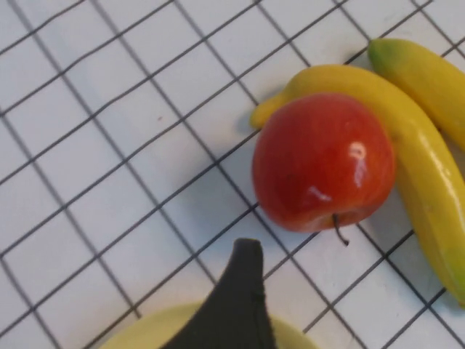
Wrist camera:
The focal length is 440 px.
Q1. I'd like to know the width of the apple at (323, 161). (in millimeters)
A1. about 76 millimeters

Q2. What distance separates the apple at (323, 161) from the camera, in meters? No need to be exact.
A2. about 0.22 meters

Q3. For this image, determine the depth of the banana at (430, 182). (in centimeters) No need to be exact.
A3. about 26 centimeters

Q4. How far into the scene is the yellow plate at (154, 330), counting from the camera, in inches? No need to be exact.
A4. about 11 inches

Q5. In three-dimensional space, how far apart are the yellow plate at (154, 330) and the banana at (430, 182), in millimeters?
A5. about 186 millimeters

